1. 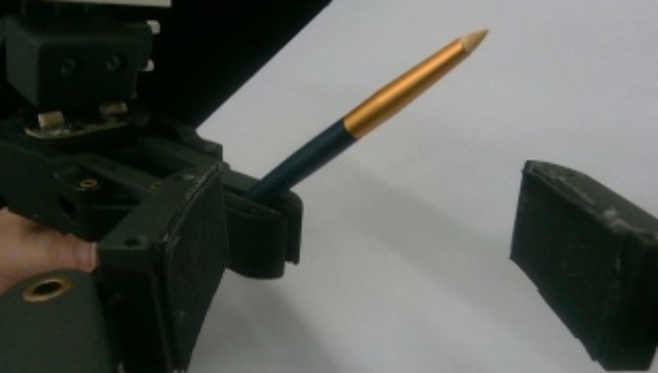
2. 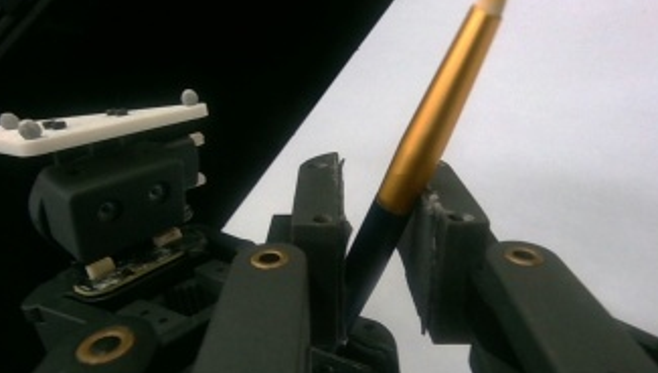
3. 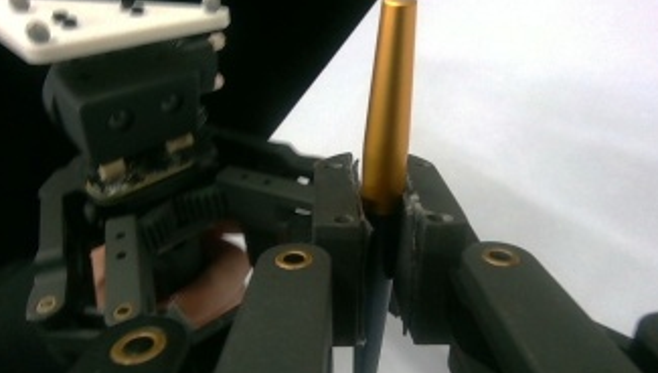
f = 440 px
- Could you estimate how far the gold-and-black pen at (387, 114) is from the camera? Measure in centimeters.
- 9.1cm.
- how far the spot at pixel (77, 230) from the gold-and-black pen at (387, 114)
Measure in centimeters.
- 12.4cm.
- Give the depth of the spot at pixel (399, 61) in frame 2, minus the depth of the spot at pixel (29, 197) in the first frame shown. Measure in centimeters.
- 25.4cm.
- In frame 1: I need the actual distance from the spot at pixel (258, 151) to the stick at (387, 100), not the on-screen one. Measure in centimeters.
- 30.0cm.
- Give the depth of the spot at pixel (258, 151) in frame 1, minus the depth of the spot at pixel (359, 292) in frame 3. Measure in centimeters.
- 30.5cm.
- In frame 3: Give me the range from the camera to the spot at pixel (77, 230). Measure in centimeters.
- 15.6cm.
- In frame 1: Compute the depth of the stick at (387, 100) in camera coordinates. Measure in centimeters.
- 9.7cm.
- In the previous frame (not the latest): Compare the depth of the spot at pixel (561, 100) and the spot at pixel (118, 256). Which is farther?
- The spot at pixel (561, 100).
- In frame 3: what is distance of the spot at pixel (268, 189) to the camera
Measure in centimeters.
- 16.0cm.
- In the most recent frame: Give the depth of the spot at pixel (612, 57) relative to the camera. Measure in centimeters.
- 21.8cm.
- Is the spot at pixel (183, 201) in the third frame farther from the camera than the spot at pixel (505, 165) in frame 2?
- No.
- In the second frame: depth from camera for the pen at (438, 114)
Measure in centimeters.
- 8.6cm.
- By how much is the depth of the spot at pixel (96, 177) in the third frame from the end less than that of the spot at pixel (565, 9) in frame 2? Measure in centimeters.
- 13.5cm.
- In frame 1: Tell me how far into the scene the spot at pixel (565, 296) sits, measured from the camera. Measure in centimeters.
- 8.2cm.
